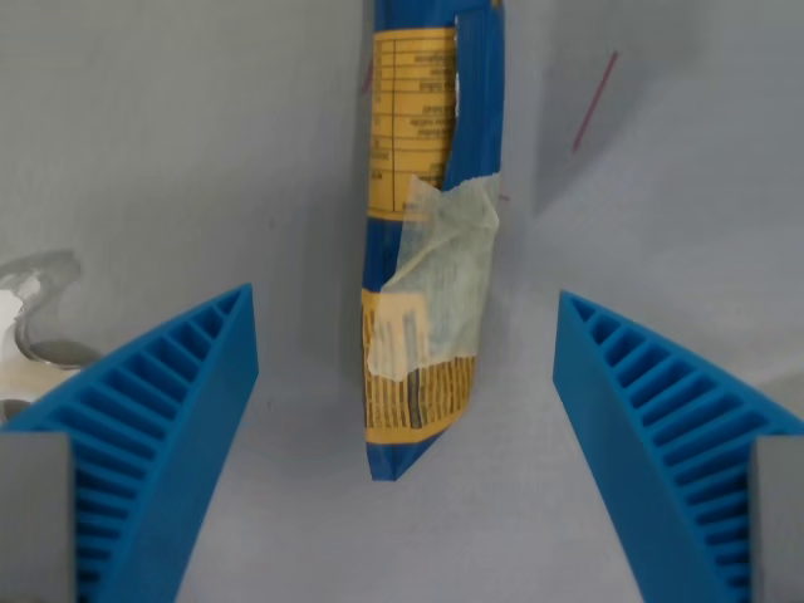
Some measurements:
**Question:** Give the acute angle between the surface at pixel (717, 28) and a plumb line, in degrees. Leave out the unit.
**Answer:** 90

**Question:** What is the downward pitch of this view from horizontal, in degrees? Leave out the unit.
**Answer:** 67

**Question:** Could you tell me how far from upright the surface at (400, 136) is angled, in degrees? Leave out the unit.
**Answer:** 62

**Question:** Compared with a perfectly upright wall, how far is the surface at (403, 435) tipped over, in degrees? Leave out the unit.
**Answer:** 81

